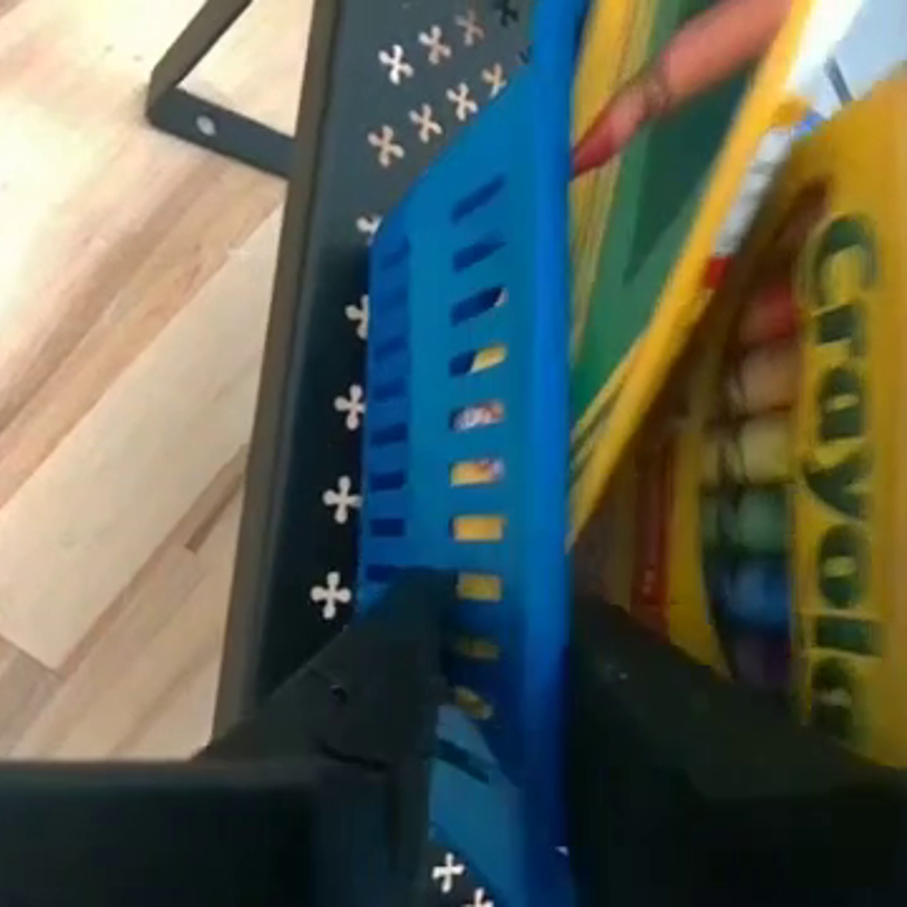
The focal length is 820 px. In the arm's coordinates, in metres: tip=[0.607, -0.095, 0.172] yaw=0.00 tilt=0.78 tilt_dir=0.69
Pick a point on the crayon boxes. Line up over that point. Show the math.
Crayon boxes: at (860, 432)
Spot straight below the gripper: (500, 598)
Error right in the image ~ 0.001 m
Error up in the image ~ 0.017 m
Image right, in the arm's axes = (cos(yaw), sin(yaw)) = (cos(0.00), sin(0.00)) = (1.000, 0.000)
Image up, in the arm's axes = (-sin(yaw), cos(yaw)) = (0.000, 1.000)
Move = error right * image right + error up * image up = 0.001 * (1.000, 0.000) + 0.017 * (0.000, 1.000) = (0.001, 0.017) m
Target = tip + move = (0.607, -0.095) + (0.001, 0.017) = (0.608, -0.078) m
Distance to move = sqrt(0.001**2 + 0.017**2) = 0.017 m
Lined up before moving (within 0.02 m)? 0.017 < 0.02, so yes
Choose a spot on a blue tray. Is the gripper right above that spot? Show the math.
Blue tray: at (479, 432)
Spot straight below the gripper: (500, 598)
Error right in the image ~ -0.006 m
Error up in the image ~ 0.022 m
Image right, in the arm's axes = (cos(yaw), sin(yaw)) = (cos(0.00), sin(0.00)) = (1.000, 0.000)
Image up, in the arm's axes = (-sin(yaw), cos(yaw)) = (0.000, 1.000)
Move = error right * image right + error up * image up = -0.006 * (1.000, 0.000) + 0.022 * (0.000, 1.000) = (-0.006, 0.022) m
Target = tip + move = (0.607, -0.095) + (-0.006, 0.022) = (0.601, -0.073) m
Distance to move = sqrt((-0.006)**2 + 0.022**2) = 0.023 m
Lined up (within 0.02 m)? 0.023 >= 0.02, so no
